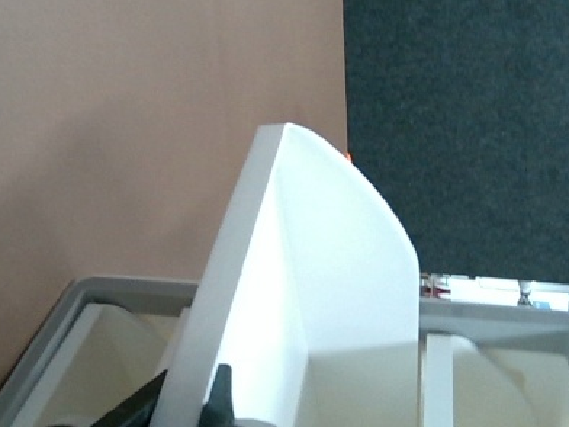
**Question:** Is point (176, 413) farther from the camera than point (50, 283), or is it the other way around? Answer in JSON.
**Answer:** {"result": "point (50, 283)"}

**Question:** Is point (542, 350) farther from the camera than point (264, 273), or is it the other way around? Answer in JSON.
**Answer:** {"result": "point (542, 350)"}

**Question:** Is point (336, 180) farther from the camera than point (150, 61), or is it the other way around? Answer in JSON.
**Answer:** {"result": "point (150, 61)"}

